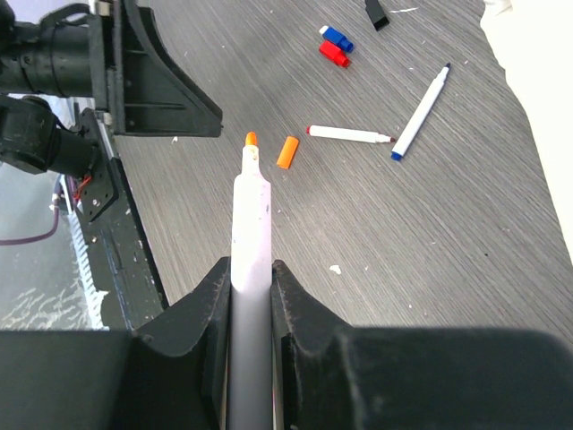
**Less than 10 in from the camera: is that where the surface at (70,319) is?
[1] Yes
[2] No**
[2]

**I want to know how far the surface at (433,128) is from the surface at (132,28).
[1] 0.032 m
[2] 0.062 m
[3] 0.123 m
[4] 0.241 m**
[4]

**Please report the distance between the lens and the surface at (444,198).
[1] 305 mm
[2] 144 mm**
[1]

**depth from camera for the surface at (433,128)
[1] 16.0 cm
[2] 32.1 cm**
[2]

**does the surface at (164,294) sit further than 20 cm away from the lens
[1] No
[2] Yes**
[2]

